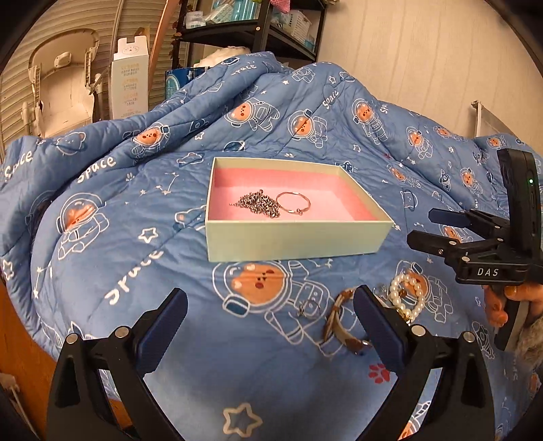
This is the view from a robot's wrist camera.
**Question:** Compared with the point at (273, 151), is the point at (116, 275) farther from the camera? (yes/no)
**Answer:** no

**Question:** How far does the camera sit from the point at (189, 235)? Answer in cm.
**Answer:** 21.3

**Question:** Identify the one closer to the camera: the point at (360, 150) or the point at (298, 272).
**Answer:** point at (298, 272)

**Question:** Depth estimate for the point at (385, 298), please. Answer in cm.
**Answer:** 19.0

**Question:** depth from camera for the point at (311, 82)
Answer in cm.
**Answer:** 40.4

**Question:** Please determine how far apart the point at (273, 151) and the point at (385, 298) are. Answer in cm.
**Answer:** 36.7

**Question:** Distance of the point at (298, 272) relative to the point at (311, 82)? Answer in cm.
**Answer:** 44.9

